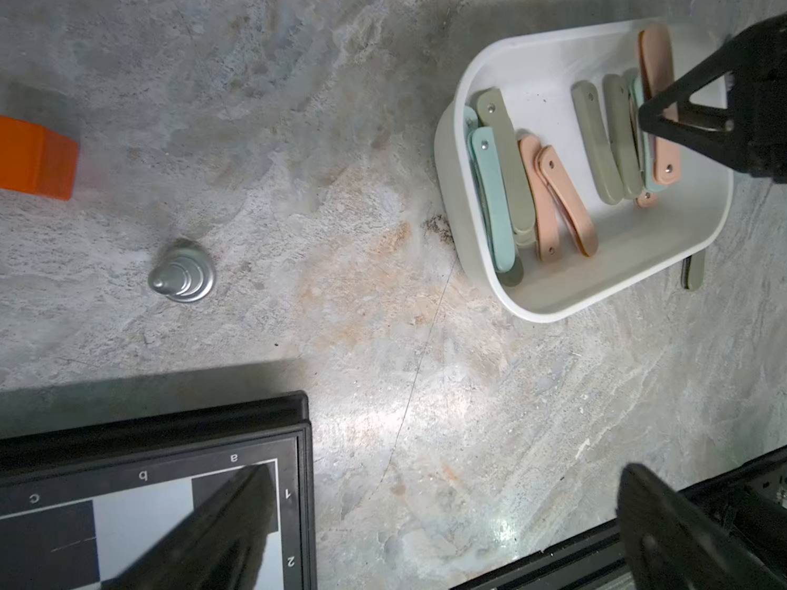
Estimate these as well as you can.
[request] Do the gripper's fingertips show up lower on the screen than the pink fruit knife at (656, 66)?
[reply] yes
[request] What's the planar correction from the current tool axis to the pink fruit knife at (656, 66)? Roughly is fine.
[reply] right by 15 cm, up by 10 cm
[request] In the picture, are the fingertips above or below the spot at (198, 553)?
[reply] above
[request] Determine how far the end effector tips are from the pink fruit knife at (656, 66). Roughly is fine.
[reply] around 29 cm
